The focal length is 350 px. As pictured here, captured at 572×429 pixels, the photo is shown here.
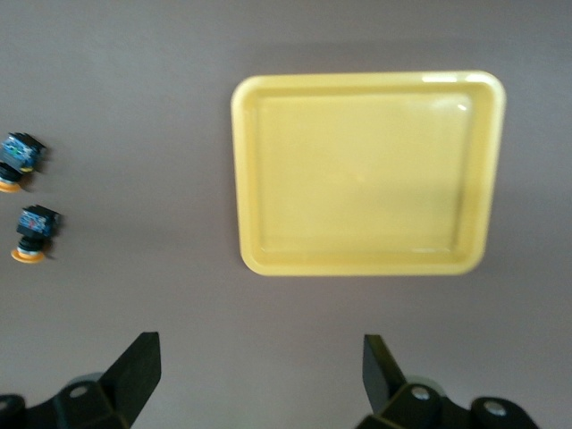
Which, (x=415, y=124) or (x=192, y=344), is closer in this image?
(x=415, y=124)

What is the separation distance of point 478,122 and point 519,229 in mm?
166

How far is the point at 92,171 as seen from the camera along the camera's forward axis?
0.486 m

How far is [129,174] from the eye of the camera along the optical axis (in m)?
0.485

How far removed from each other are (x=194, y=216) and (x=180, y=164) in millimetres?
77

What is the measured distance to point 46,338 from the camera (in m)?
0.563

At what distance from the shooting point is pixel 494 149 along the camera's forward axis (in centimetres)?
43.4

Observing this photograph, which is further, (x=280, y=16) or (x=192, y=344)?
(x=192, y=344)

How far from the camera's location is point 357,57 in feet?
1.420

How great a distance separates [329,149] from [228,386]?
1.376 ft

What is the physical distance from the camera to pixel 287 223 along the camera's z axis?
49.6cm

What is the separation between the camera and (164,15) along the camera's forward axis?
42.8 centimetres

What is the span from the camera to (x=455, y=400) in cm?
56.3

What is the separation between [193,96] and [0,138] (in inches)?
11.12

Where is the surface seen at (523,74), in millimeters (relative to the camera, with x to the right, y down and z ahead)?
(296, -178, 431)

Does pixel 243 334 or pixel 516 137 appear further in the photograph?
pixel 243 334

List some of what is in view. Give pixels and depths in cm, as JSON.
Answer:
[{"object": "yellow tray", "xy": [366, 80], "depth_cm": 41.9}]

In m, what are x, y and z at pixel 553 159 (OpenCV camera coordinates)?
(0.354, -0.075, 0.457)
